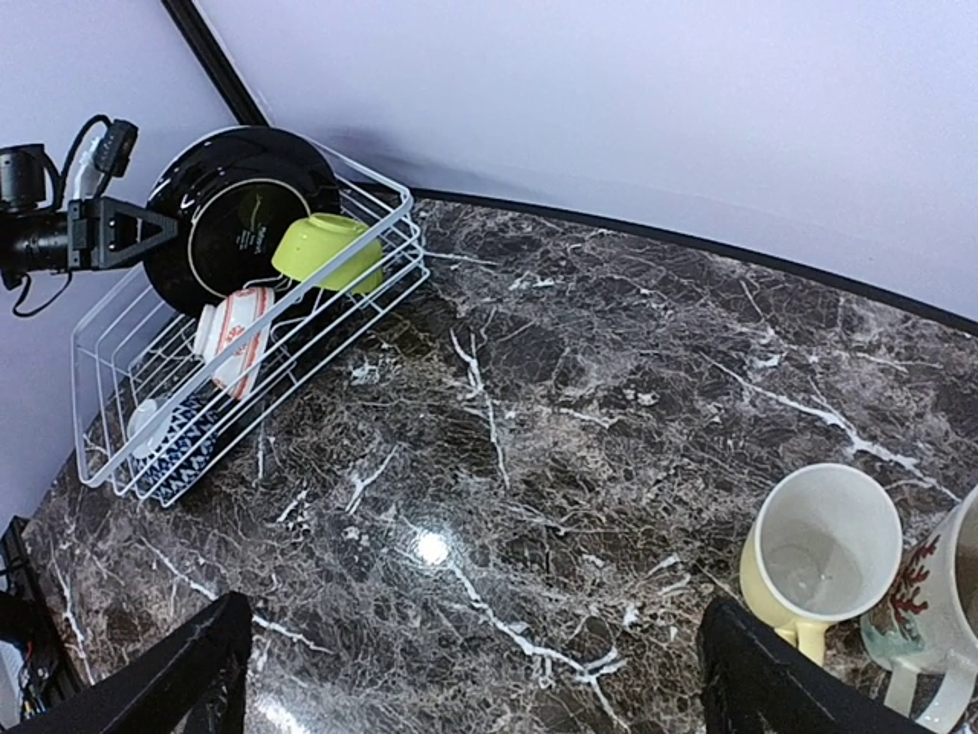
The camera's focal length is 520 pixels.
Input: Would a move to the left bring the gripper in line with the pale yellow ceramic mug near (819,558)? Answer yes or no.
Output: no
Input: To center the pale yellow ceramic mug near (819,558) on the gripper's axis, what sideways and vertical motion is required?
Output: right: 22.1 centimetres and down: 14.0 centimetres
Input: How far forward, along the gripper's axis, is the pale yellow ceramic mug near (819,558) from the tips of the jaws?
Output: 13.1 centimetres
